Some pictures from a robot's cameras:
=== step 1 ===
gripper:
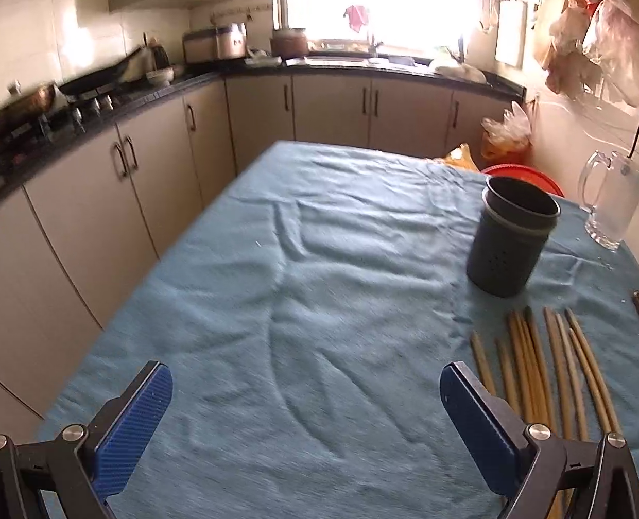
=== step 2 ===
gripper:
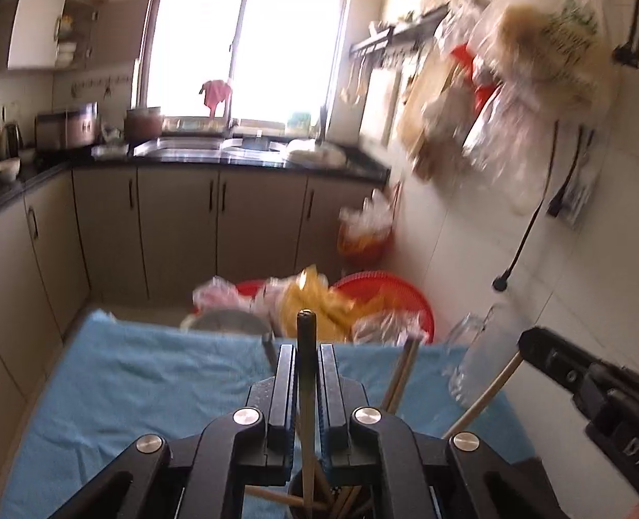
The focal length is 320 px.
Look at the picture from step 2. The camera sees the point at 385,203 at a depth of 45 in.
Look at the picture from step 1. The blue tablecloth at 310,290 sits 12 in from the camera.
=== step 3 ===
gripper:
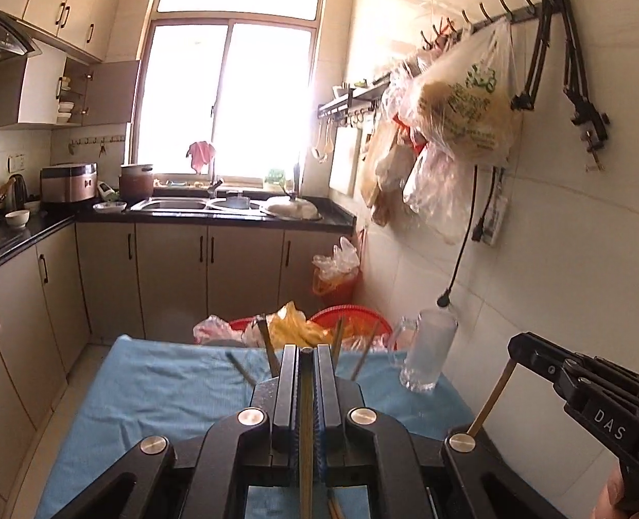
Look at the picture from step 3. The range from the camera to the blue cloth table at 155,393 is 18 in.
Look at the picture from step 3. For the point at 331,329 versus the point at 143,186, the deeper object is the point at 143,186.
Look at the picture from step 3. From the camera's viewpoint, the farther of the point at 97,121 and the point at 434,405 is the point at 97,121.
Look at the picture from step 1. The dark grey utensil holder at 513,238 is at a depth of 10 in.
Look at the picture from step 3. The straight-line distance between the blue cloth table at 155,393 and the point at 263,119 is 74 in.
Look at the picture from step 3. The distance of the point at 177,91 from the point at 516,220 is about 81 in.
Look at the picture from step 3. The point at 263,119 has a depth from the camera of 76 in.
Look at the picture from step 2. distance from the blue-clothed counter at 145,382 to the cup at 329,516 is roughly 11 in
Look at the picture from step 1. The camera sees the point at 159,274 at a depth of 12 in.
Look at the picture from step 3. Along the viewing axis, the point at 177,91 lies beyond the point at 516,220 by 45 in.
